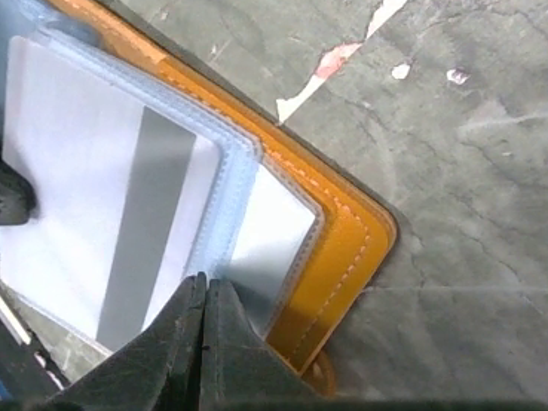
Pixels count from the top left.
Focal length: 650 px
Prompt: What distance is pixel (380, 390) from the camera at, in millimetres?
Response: 140 millimetres.

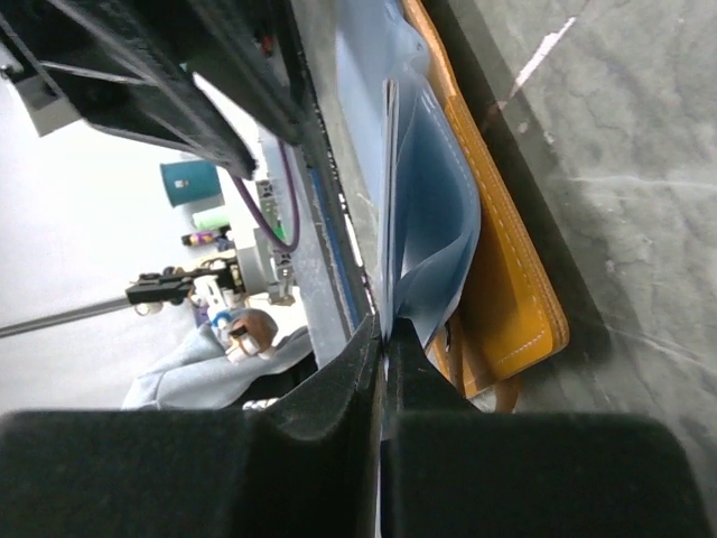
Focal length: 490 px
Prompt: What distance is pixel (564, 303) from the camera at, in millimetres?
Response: 103 millimetres.

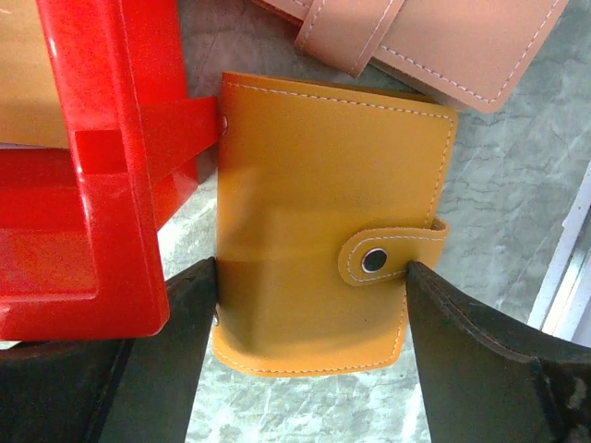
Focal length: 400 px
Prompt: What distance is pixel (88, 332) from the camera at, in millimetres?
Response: 78 millimetres.

